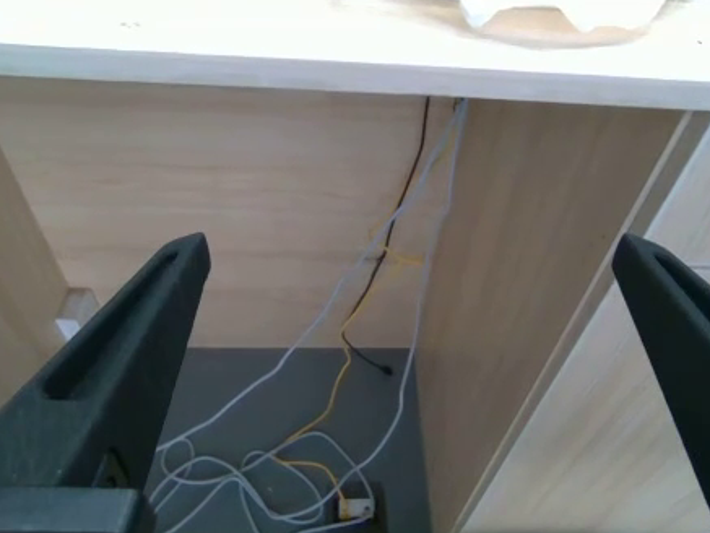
pixel x=238, y=420 depth estimate: 116.8 cm
distance camera to pixel x=597, y=348: 47.4 cm
straight-line distance pixel x=238, y=420 to pixel x=77, y=442: 115.4 cm
pixel x=618, y=390 camera range: 53.3 cm
closer: pixel x=293, y=332 or pixel x=28, y=290: pixel x=28, y=290
pixel x=77, y=442 distance from lens: 7.5 cm
depth to pixel x=275, y=346: 127.8 cm
